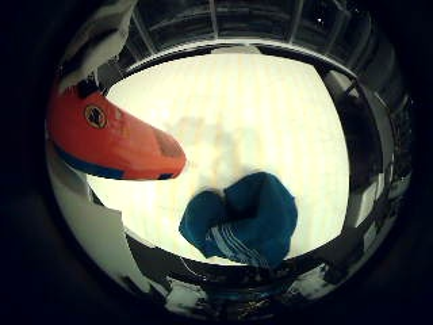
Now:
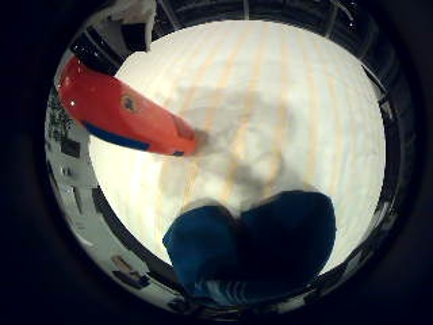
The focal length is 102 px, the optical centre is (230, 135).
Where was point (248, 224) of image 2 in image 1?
[227, 194]
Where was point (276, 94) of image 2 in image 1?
[235, 119]
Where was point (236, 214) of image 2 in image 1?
[222, 193]
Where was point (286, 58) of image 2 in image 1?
[242, 90]
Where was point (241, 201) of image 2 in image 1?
[223, 184]
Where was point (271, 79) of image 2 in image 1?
[231, 109]
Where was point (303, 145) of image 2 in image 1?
[253, 147]
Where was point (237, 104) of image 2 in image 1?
[212, 130]
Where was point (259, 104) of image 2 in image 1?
[224, 128]
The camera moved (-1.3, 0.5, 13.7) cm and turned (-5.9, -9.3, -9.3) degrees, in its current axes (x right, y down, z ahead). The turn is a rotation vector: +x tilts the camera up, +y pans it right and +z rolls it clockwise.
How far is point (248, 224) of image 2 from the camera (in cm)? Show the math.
Same point in image 1: (227, 194)
Lens distortion: too large to triangulate
Depth ≈ 10.6 cm
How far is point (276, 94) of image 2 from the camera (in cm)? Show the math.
Same point in image 1: (235, 119)
Lens distortion: too large to triangulate
Depth ≈ 18.7 cm
